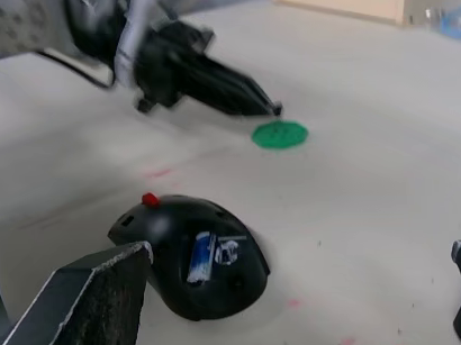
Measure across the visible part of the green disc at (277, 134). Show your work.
Physical size ≈ 4.6 cm
Endpoints: (252, 134), (307, 134)
Apparent size = 307 - 252 = 55 px
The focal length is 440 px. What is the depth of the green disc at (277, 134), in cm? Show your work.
Depth = focal length * physical size / apparent size = 440 * 4.6 / 55 = 36.8 cm
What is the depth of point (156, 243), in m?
0.233
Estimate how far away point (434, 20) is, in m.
0.598
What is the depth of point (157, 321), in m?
0.224
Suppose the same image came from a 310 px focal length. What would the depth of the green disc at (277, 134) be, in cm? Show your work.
Depth = focal length * physical size / apparent size = 310 * 4.6 / 55 = 25.9 cm
